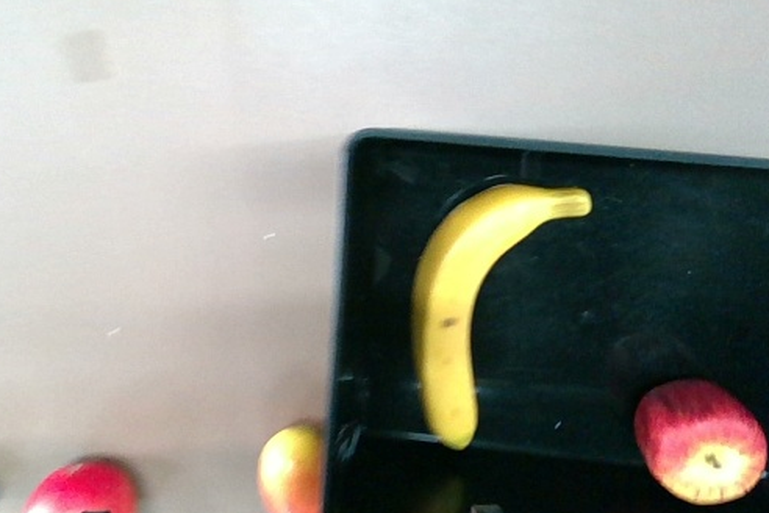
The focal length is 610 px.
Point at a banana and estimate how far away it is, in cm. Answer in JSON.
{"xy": [502, 215], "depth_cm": 34.5}
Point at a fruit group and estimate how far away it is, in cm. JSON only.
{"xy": [96, 485], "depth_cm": 45.6}
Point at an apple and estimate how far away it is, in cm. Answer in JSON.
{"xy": [702, 443], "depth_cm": 35.9}
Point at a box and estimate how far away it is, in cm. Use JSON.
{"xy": [693, 271], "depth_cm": 38.3}
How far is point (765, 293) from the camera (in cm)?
38.2
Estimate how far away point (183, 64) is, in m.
0.376
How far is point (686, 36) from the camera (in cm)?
33.7
